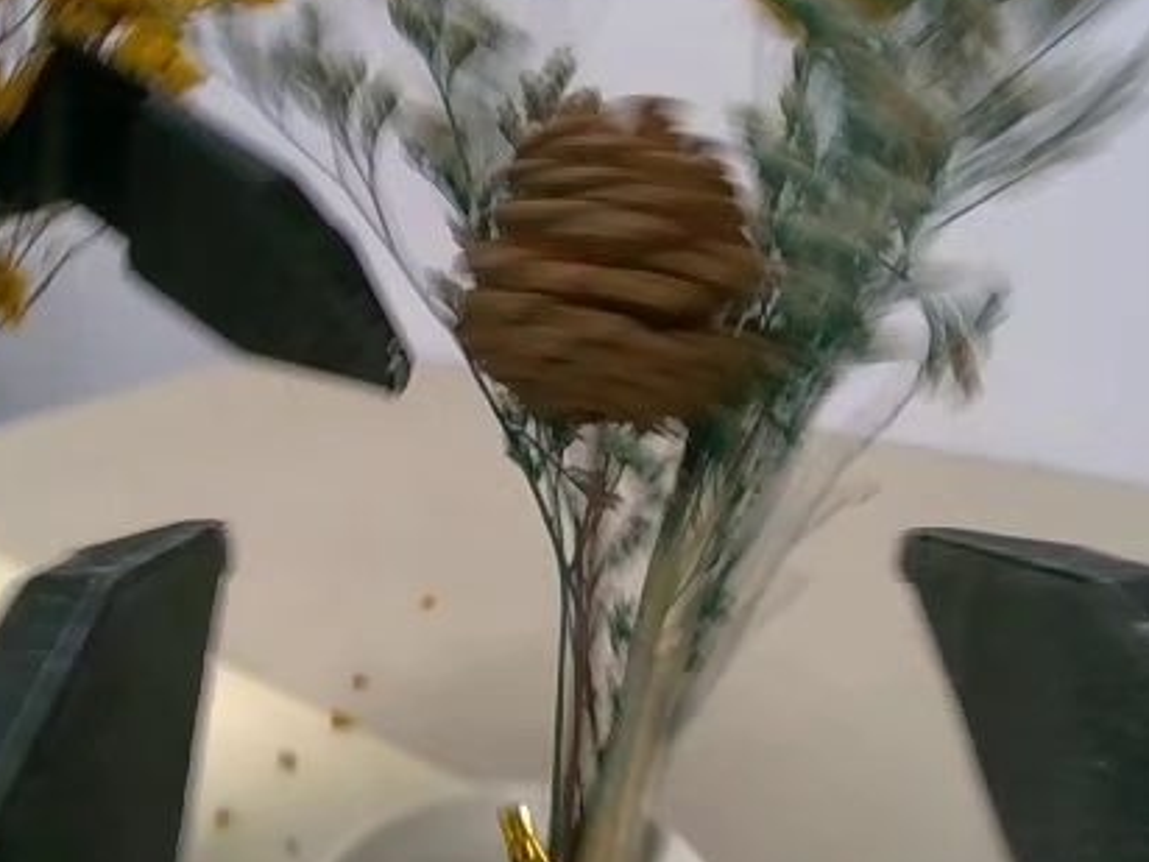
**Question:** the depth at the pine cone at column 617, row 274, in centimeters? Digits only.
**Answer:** 11.4

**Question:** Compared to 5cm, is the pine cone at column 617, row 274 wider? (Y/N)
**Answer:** N

